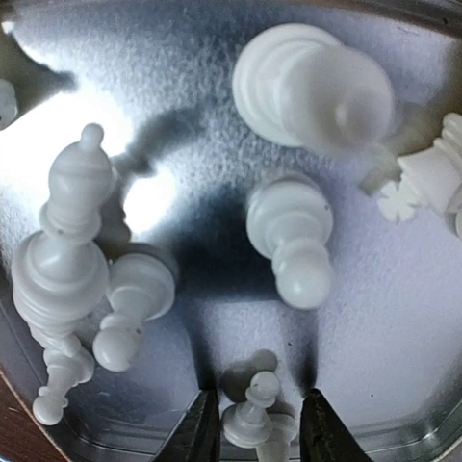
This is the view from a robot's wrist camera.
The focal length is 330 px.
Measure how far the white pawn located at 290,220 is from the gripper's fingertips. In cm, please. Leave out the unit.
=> 6.8
